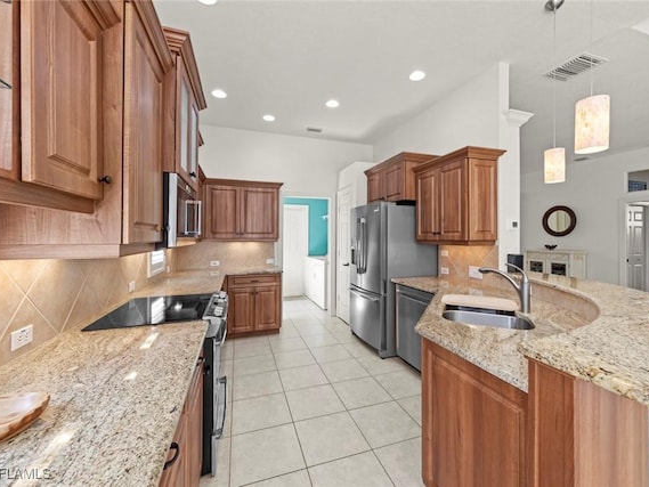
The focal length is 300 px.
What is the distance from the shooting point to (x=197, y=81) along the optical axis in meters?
2.22

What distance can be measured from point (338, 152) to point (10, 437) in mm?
5387

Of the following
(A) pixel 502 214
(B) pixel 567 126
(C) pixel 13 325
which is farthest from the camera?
(B) pixel 567 126

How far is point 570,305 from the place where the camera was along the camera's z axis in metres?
1.85

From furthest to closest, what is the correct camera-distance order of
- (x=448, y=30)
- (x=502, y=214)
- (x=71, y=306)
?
(x=502, y=214), (x=448, y=30), (x=71, y=306)

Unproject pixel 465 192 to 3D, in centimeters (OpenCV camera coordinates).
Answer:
(143, -51, 292)

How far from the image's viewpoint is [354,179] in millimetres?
4777

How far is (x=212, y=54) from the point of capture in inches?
119

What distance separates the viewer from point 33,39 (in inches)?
30.3

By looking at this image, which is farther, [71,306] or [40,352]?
[71,306]

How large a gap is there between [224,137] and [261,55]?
2226 mm

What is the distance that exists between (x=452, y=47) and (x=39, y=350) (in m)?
3.66

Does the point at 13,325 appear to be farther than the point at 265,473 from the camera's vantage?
No

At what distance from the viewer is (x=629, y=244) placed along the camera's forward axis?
5.50 metres

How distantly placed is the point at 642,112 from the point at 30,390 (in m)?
6.62

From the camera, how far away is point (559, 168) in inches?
111

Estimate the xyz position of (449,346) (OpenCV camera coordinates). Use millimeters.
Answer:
(575, 469, 1331)

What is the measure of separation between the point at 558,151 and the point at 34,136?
3.78m

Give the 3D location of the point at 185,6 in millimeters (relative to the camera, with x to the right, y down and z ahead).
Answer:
(-1088, -1866, 2388)

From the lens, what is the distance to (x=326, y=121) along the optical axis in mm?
4655

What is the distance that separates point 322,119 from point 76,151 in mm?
4037

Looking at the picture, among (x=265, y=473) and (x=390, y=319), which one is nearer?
(x=265, y=473)

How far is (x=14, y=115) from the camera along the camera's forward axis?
74 centimetres
